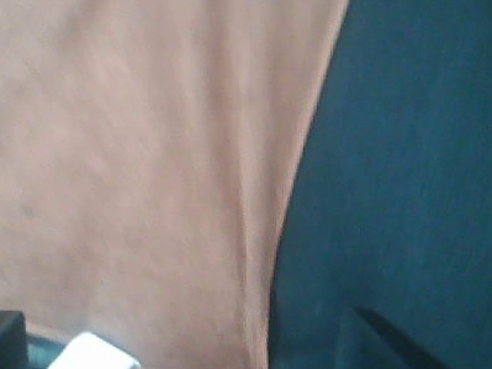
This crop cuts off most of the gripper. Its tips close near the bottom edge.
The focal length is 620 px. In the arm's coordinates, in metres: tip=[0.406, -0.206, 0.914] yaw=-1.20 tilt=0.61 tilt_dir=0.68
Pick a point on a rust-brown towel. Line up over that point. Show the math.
Rust-brown towel: pixel (47, 117)
Going straight down, the gripper lands at: (248, 340)
Offset right in the picture ≈ -0.102 m
Offset up in the picture ≈ 0.111 m
Picture right, in the arm's axes = (cos(yaw), sin(yaw)) = (cos(-1.20), sin(-1.20)) = (0.362, -0.932)
Picture up, in the arm's axes = (-sin(yaw), cos(yaw)) = (0.932, 0.362)
Move = offset right × picture right + offset up × picture up = -0.102 × (0.362, -0.932) + 0.111 × (0.932, 0.362) = (0.067, 0.135) m
New position = tip + move = (0.406, -0.206) + (0.067, 0.135) = (0.473, -0.071) m
Distance to move = √(0.067² + 0.135²) = 0.151 m
Lined up before moving (within 0.02 m)? 0.151 ≥ 0.02, so no
